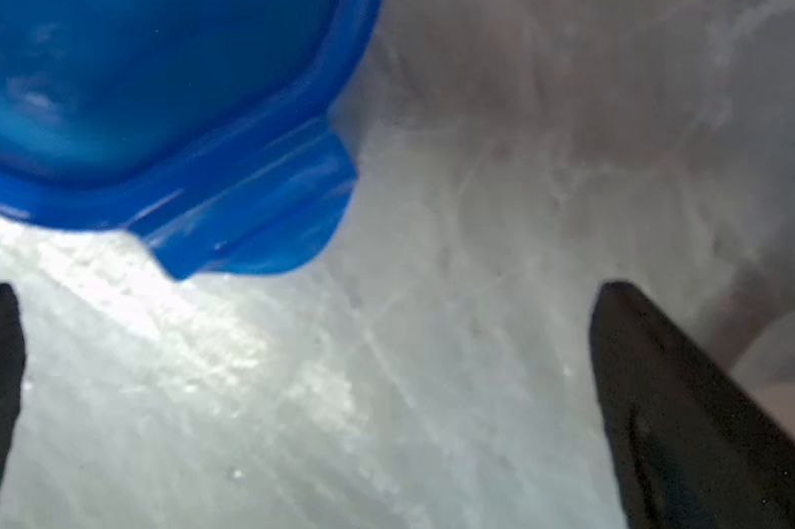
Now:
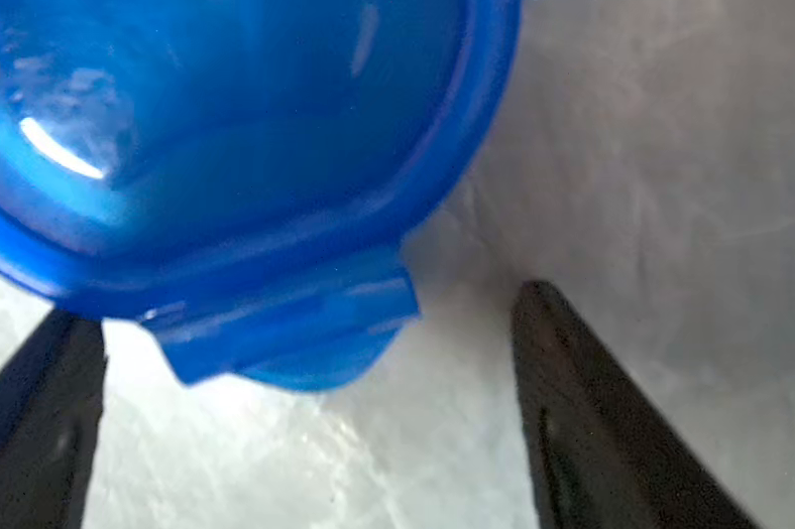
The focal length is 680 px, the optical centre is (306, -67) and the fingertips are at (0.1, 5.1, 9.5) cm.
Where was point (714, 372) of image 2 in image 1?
[611, 162]
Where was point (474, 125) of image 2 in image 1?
[369, 5]
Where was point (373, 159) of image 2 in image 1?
[294, 49]
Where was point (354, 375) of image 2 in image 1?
[322, 244]
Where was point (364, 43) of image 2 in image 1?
out of view
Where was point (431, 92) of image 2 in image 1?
out of view
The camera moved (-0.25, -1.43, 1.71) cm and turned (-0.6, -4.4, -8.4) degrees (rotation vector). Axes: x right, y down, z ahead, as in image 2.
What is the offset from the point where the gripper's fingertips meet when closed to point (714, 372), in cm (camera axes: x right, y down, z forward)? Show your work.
Same point in image 1: (611, 162)
Lens distortion: small
Corrected for the turn = (611, 162) rotated by (0.6, 4.4, 8.4) degrees = (636, 210)
Parallax in y = 210 − 372 = -162 px
Pixels from centre = 210 − (-67) = 277 px
Depth = (focal length × move down − pixels from centre × move ahead) ÷ parallax = (680 × (-1.43) − 277 × 1.71) ÷ (-162) = (-972.4 − 473.67) ÷ (-162) = -1446.07 ÷ (-162) = 8.9 cm
Right of the camera ≈ 5.4 cm
Down from the camera ≈ 5.4 cm
Offset = (right, down, depth) − fingertips = (5.4, 5.4, 8.9) − (0.1, 5.1, 9.5) = (5.3, 0.3, -0.6) cm
Between the fingers? no
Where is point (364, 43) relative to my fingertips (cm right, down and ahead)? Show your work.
Same point in image 1: out of view, so can't triangulate
Depth ≈ 8.5 cm
Right of the camera = (x − centre x) × depth ÷ focal length = (364 − 306) × 8.5 ÷ 680 = 0.7 cm
Down from the camera = (y − centre y) × depth ÷ focal length = (43 − (-67)) × 8.5 ÷ 680 = 1.4 cm
Offset = (right, down, depth) − fingertips = (0.7, 1.4, 8.5) − (0.1, 5.1, 9.5) = (0.6, -3.7, -1.0) cm
Between the fingers? no
